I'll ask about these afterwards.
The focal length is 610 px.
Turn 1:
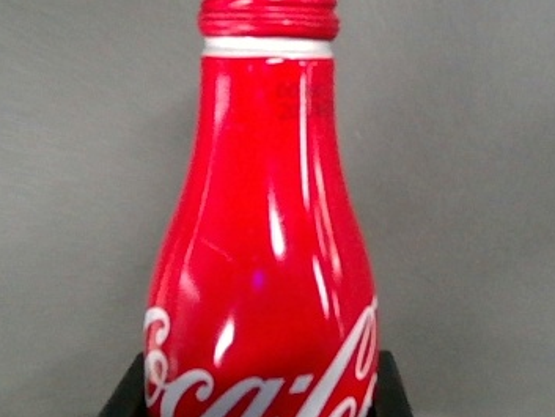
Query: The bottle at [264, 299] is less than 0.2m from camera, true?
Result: yes
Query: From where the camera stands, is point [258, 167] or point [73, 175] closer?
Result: point [258, 167]
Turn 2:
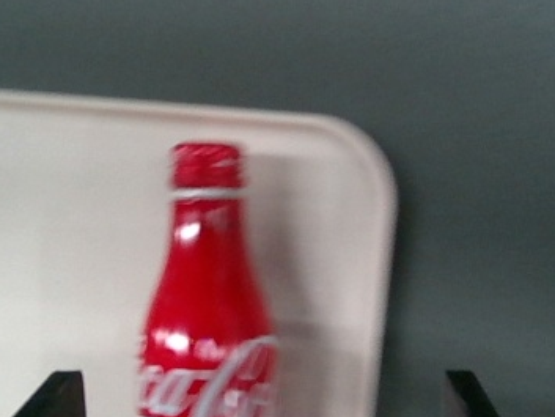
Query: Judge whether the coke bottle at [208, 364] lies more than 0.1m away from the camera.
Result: yes
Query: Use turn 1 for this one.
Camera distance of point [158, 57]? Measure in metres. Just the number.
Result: 0.22
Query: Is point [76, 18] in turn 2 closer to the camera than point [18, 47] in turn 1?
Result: no
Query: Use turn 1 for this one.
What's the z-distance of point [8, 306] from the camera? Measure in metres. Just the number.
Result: 0.24
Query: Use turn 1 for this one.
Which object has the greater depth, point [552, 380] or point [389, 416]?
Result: point [552, 380]
